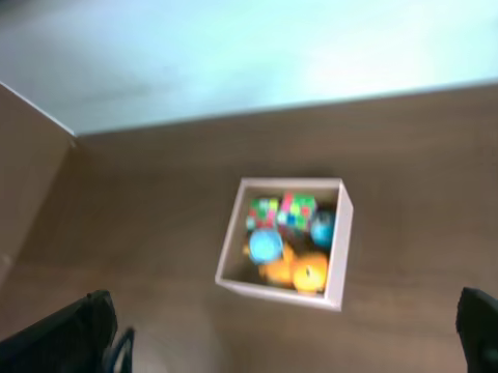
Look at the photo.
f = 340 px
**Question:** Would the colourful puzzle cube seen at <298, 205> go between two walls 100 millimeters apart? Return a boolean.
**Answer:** true

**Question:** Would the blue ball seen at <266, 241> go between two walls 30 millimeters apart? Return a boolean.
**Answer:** false

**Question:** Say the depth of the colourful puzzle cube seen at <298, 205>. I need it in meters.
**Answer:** I'd say 0.604 meters.

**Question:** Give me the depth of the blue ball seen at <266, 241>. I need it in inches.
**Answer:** About 22.0 inches from the camera.

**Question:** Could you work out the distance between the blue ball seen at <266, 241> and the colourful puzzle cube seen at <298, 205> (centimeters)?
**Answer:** Straight line: 9.2 centimeters.

